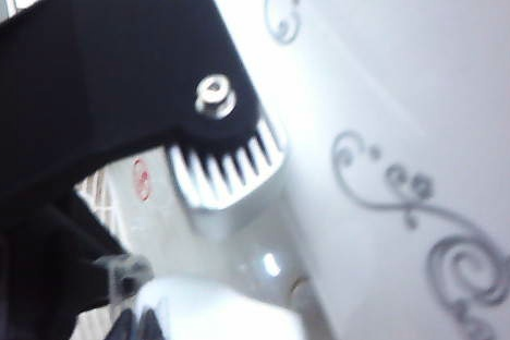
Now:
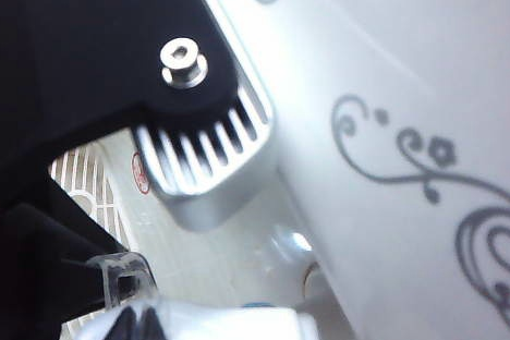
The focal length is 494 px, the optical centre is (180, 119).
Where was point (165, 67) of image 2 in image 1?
[199, 98]
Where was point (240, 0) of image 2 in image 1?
[258, 37]
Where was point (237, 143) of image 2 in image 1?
[254, 167]
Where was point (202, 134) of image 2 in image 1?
[226, 157]
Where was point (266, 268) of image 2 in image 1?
[254, 280]
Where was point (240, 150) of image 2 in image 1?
[257, 173]
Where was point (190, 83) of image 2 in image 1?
[219, 114]
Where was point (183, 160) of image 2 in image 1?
[208, 178]
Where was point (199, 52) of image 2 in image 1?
[230, 88]
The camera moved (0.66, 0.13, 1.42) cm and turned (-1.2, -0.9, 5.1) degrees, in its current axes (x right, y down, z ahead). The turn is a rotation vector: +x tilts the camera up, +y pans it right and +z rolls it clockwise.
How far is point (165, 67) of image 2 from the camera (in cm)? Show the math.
Same point in image 1: (199, 98)
Lens distortion: small
With the camera's turn undone = (199, 98) rotated by (1.2, 0.9, -5.1) degrees = (204, 86)
Parallax in x = 204 - 165 = 39 px
Pixels from centre = 204 - 180 = 24 px
Depth = (focal length * move right - pixels from centre * move ahead) / parallax = (494 * 0.66 - 24 * 1.42) / 39 = (326.04 - 34.08) / 39 = 291.96 / 39 = 7.5 cm
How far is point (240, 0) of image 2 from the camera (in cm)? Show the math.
Same point in image 1: (258, 37)
Lens distortion: small
With the camera's turn undone = (258, 37) rotated by (1.2, 0.9, -5.1) degrees = (258, 19)
Parallax in y = 19 - 0 = 19 px
Pixels from centre = 19 - 119 = -100 px
Depth = (focal length * move down - pixels from centre * move ahead) / parallax = (494 * 0.13 - (-100) * 1.42) / 19 = (64.22 - (-142)) / 19 = 206.22 / 19 = 10.9 cm
